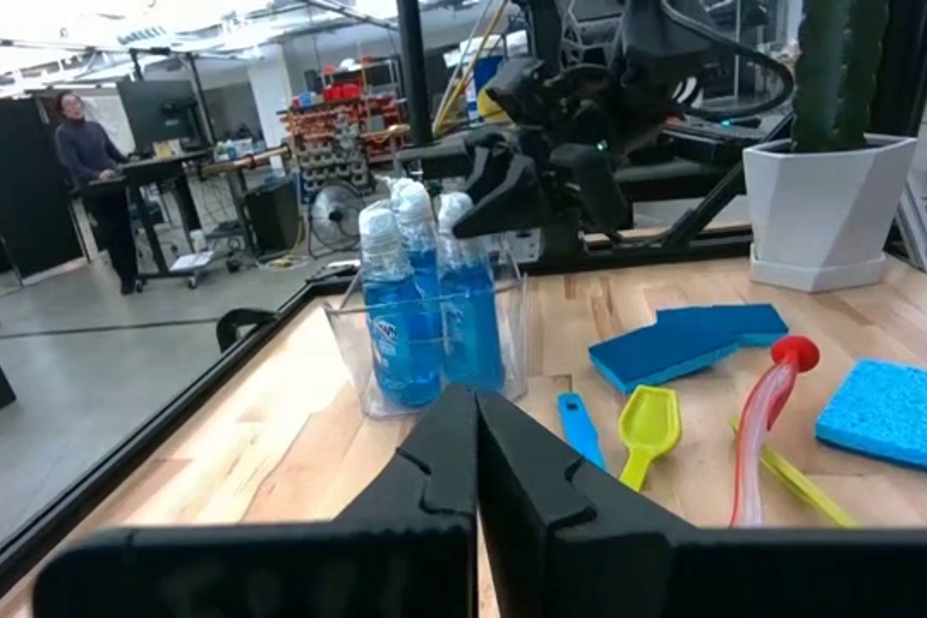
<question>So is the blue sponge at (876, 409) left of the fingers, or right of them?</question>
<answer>right</answer>
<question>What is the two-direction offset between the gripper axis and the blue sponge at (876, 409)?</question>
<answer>10.0 in to the right; 4.2 in down</answer>
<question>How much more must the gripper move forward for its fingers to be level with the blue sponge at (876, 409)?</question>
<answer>about 7.5 in</answer>
